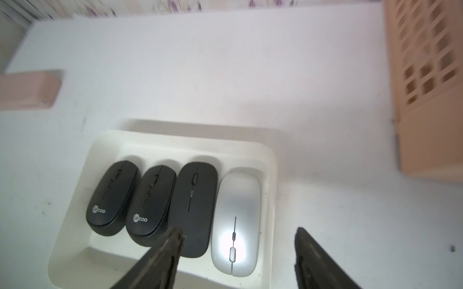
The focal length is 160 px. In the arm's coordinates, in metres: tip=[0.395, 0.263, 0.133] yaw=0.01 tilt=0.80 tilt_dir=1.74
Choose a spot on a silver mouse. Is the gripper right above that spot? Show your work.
Silver mouse: at (236, 225)
Spot straight below the gripper: (248, 218)
Offset right in the picture ≈ -0.015 m
Offset up in the picture ≈ -0.007 m
Picture right, in the arm's axes = (cos(yaw), sin(yaw)) = (cos(0.01), sin(0.01)) = (1.000, 0.010)
Picture up, in the arm's axes = (-sin(yaw), cos(yaw)) = (-0.010, 1.000)
Move = offset right · picture right + offset up · picture up = -0.015 · (1.000, 0.010) + (-0.007) · (-0.010, 1.000) = (-0.015, -0.007) m
Goal = tip + move = (0.395, 0.263) + (-0.015, -0.007) = (0.380, 0.256) m
Length of the move = √((-0.015)² + (-0.007)²) = 0.017 m
Lined up (within 0.02 m)? 0.017 < 0.02, so yes
